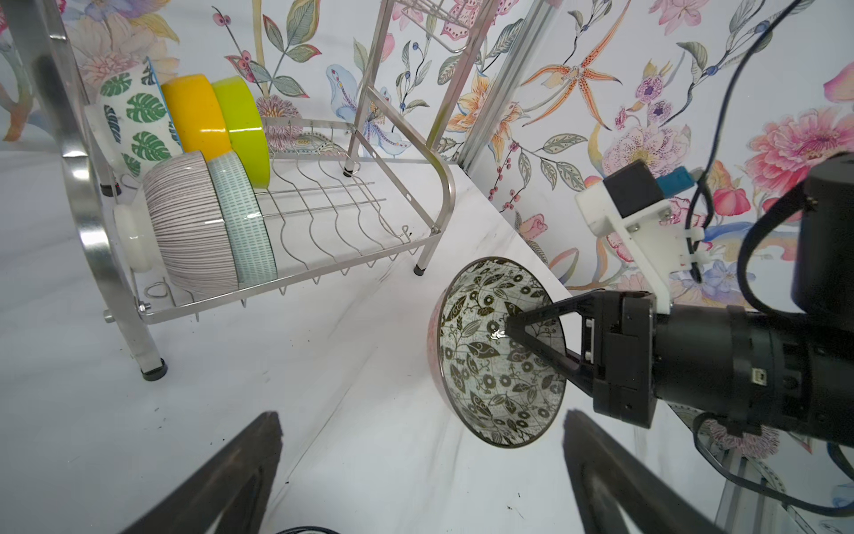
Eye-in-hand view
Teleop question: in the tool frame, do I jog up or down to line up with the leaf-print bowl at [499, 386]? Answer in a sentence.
It's down.

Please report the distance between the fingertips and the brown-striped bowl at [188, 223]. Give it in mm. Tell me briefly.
roughly 208 mm

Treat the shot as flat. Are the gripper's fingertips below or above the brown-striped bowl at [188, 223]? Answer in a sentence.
The gripper's fingertips appear below the brown-striped bowl at [188, 223] in the shot.

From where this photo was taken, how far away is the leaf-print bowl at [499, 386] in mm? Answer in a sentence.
I'd say 242 mm.

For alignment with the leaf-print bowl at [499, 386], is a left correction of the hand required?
no

